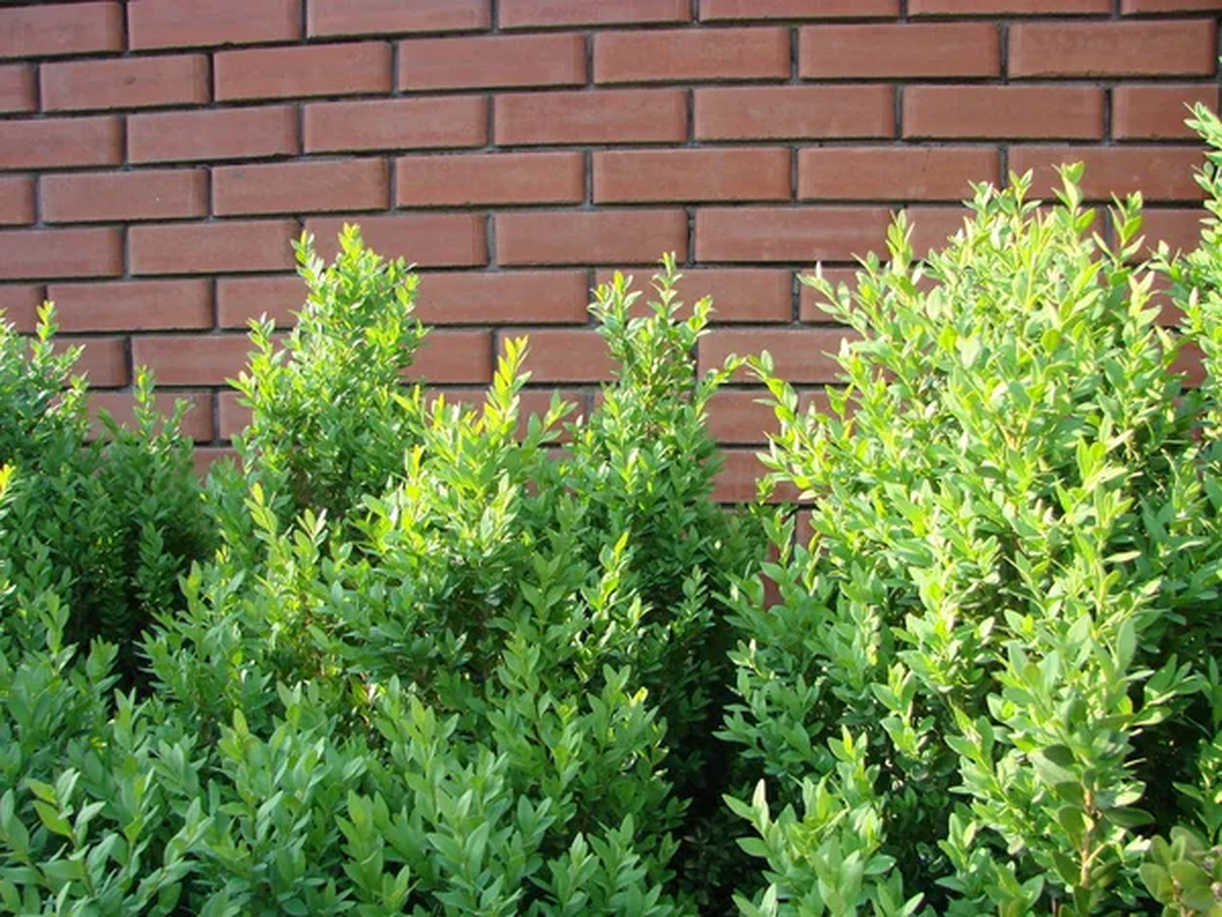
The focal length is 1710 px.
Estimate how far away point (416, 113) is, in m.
2.169
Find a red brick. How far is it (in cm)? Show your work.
Position in the image: (1113, 49)
Edges: (1011, 49), (1216, 47)
Span in the image = √((1216 - 1011)² + (49 - 47)²) = 205 px
Real span ≈ 24.7 cm
Distance from the camera = focal length · real span / span in the image = 1710 · 24.7 / 205 = 206.0 cm
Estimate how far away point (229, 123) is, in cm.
222.1
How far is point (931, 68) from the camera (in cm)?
207.0
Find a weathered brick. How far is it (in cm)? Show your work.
Position in the image: (1005, 113)
Edges: (905, 111), (1102, 113)
Span in the image = √((1102 - 905)² + (113 - 111)²) = 197 px
Real span ≈ 23.9 cm
Distance from the camera = focal length · real span / span in the image = 1710 · 23.9 / 197 = 207.5 cm
